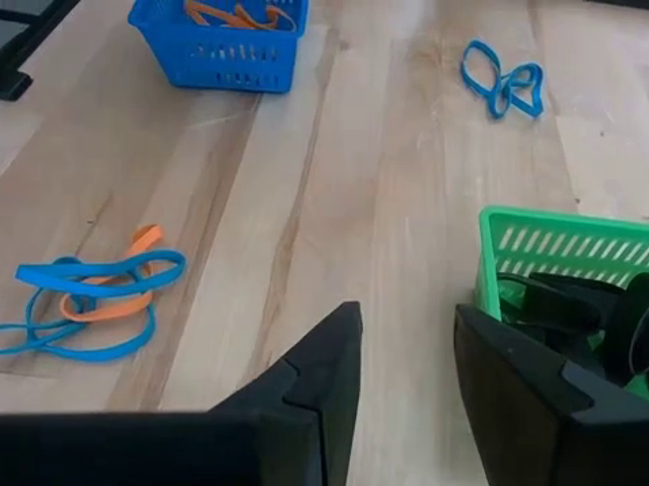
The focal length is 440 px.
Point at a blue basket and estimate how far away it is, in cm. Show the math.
Position in the image: (217, 56)
Edges: (151, 46), (296, 46)
Apparent span = 296 - 151 = 145 px
Actual span ≈ 9.8 cm
Depth = focal length · actual span / apparent span = 440 · 9.8 / 145 = 29.7 cm
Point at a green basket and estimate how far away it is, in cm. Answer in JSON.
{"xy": [577, 245], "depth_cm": 23.2}
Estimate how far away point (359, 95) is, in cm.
34.8
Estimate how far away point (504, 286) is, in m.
0.252
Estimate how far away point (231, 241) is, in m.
0.259
